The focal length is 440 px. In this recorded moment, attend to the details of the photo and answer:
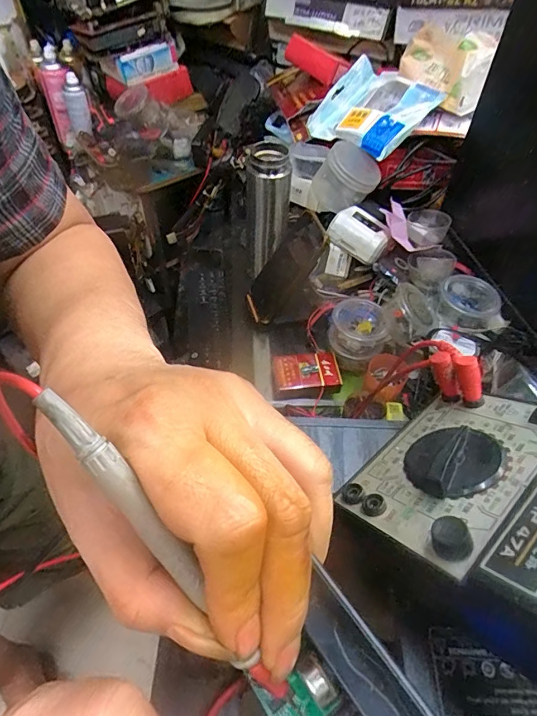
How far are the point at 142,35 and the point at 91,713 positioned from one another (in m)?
1.131

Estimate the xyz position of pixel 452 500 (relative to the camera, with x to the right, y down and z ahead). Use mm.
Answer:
(81, 62, 195)

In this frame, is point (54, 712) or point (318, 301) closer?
point (54, 712)

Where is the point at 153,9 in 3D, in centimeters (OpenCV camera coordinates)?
(-23.8, -71.8, 91.3)

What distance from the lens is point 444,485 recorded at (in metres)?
0.200

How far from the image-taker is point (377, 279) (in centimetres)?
64.7

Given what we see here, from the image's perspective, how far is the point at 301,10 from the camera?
85.3 cm

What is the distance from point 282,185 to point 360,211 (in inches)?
4.70

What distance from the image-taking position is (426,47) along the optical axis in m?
0.676

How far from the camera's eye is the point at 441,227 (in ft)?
2.199

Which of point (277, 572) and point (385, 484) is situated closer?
point (277, 572)

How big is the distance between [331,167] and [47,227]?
0.471m

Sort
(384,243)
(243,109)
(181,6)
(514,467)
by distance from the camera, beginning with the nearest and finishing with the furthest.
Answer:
(514,467) < (384,243) < (243,109) < (181,6)

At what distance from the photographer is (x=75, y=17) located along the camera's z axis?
86.3cm

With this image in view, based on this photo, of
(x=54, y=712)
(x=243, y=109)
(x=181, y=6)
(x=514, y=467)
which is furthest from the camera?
(x=181, y=6)

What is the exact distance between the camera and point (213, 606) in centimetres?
12.9

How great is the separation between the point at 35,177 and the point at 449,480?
326 mm

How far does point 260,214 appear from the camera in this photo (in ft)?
2.168

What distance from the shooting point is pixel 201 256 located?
1.004 metres

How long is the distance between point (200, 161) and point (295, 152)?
0.403m

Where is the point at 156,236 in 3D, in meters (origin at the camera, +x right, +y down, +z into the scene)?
(-0.258, -0.280, 1.021)

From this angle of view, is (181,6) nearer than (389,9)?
No

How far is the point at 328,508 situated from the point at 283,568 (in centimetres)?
3.6
